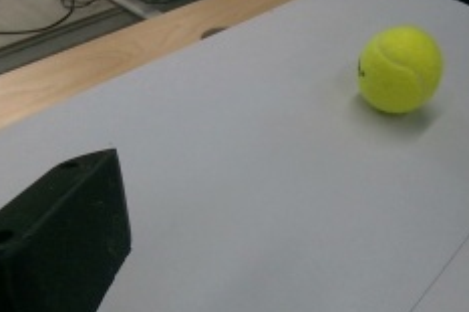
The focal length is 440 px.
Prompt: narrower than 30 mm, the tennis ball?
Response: Nope.

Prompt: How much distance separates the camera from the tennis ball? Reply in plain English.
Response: I'd estimate 320 mm.

